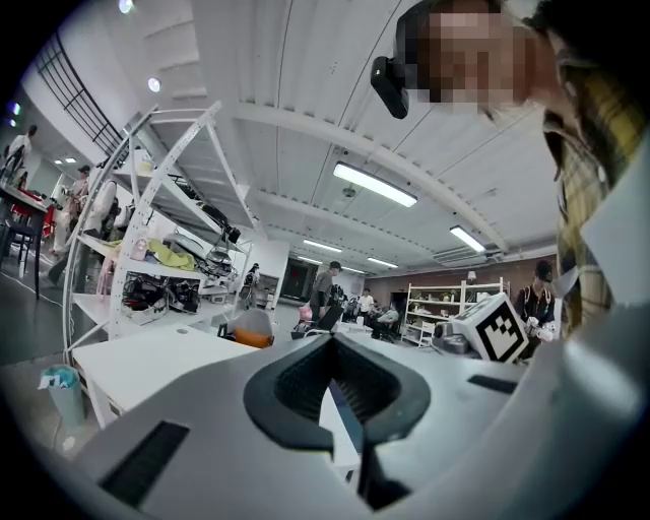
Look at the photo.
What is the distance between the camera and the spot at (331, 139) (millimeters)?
I'd estimate 1449mm.
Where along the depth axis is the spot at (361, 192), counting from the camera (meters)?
It's roughly 2.511m from the lens.
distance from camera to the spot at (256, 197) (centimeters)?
Approximately 305.3cm.
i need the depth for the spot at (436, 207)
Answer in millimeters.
Maybe 2313mm.
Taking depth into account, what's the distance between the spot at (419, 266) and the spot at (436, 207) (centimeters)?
Around 312.2cm, point to point.
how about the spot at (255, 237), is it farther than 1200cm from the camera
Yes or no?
no
